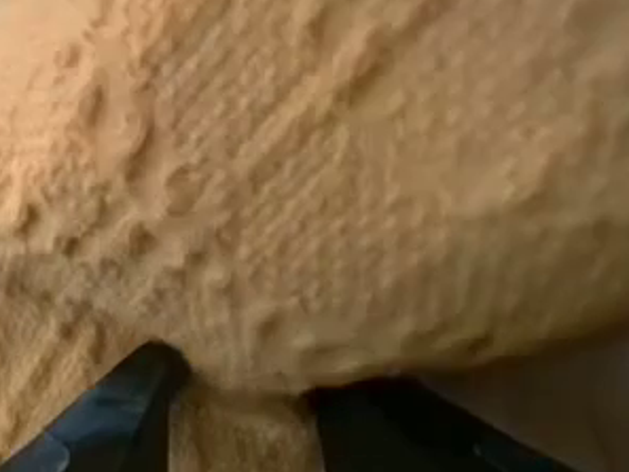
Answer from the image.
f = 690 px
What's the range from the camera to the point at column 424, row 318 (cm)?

8.8 cm

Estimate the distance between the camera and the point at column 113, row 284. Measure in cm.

9.3 cm

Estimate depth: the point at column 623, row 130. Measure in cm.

7.9 cm

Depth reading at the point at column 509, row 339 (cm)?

9.1 cm

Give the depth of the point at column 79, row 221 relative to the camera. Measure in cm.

9.1 cm

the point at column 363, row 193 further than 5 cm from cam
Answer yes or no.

Yes

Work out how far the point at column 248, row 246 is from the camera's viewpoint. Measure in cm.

8.8 cm

